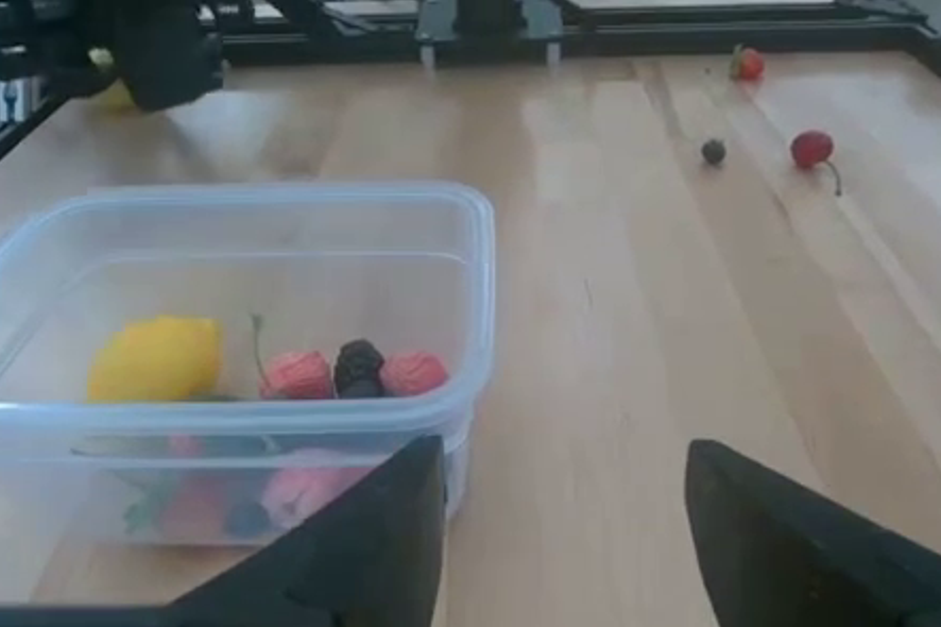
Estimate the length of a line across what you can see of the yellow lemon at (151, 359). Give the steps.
True size ≈ 4.7 cm
Opposite edges: (94, 359), (219, 359)
Size in the image = 219 - 94 = 125 px
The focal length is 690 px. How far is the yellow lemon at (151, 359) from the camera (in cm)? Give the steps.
Distance = focal length * true size / size in the image = 690 * 4.7 / 125 = 25.9 cm
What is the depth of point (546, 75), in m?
0.556
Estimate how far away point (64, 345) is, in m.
0.261
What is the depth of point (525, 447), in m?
0.269
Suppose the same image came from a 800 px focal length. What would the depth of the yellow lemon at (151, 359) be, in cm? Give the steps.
Distance = focal length * true size / size in the image = 800 * 4.7 / 125 = 30.1 cm
